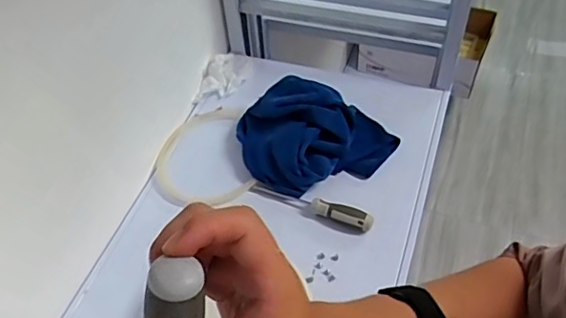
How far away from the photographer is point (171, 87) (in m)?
0.914

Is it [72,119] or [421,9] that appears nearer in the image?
[72,119]

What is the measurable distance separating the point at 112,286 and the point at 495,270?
51.8cm

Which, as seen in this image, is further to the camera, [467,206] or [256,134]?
[467,206]

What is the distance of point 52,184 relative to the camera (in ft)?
2.264

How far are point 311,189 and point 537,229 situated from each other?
5.455 ft

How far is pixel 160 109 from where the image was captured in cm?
88.2

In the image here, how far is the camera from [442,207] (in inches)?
79.75

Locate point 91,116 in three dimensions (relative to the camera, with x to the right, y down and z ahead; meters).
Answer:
(-0.258, -0.056, 0.732)

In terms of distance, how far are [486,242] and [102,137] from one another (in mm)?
1764

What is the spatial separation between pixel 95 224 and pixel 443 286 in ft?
1.589

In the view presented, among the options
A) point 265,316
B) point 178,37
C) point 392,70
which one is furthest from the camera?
point 392,70

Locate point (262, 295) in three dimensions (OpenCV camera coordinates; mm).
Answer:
(-11, 72, 284)

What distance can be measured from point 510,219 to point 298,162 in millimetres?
1606

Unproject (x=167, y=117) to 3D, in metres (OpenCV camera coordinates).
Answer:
(-0.192, -0.068, 0.904)

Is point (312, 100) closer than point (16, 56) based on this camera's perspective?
No

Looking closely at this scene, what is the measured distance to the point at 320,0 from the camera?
98.2 centimetres

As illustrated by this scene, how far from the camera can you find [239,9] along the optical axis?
101.3cm

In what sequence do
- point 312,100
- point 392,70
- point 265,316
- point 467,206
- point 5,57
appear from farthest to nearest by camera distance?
point 392,70 → point 467,206 → point 312,100 → point 5,57 → point 265,316

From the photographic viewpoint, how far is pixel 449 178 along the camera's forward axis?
204.5 cm

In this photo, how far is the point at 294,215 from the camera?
0.789 m

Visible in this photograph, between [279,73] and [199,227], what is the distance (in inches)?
31.21

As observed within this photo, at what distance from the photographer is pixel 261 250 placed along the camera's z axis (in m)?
0.277
